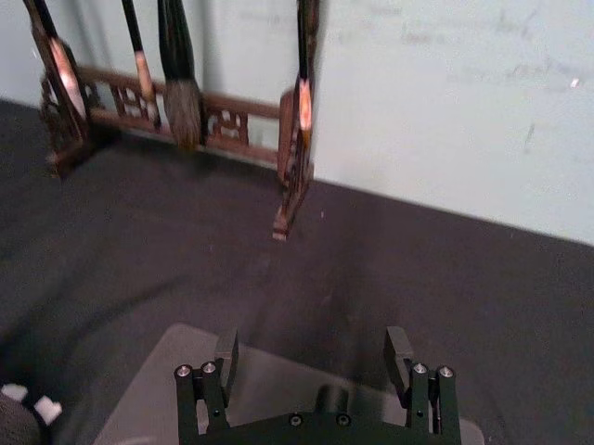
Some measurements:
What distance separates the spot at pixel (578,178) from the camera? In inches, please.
Maybe 12.3 in.
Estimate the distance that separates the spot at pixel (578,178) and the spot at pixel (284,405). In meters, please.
Around 0.308 m, point to point.
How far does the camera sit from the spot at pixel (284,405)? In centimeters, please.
The depth is 24.1 cm.
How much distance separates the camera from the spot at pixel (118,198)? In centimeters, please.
It's about 37.4 cm away.
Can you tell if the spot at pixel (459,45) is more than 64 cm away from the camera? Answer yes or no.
No
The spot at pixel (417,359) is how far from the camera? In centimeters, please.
About 26.9 cm from the camera.
